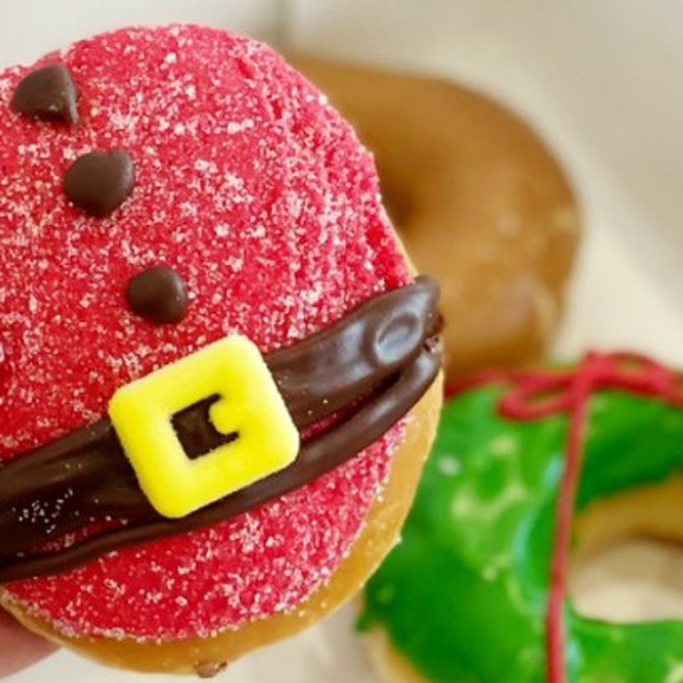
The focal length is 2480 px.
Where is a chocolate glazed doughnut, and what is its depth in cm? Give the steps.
Pixel: (467, 205)
Edge pixels: (383, 71), (549, 343)
Size in the image = sqrt((549 - 383)**2 + (343 - 71)**2) = 319 px
Physical size ~ 6.1 cm
Distance = focal length * physical size / size in the image = 2480 * 6.1 / 319 = 47.4 cm
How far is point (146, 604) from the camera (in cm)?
33.6
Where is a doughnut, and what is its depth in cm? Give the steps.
Pixel: (158, 346)
Edge pixels: (81, 42), (235, 655)
Size in the image = sqrt((235 - 81)**2 + (655 - 42)**2) = 632 px
Physical size ~ 8.3 cm
Distance = focal length * physical size / size in the image = 2480 * 8.3 / 632 = 32.6 cm
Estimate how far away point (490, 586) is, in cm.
42.3
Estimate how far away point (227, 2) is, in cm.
48.8
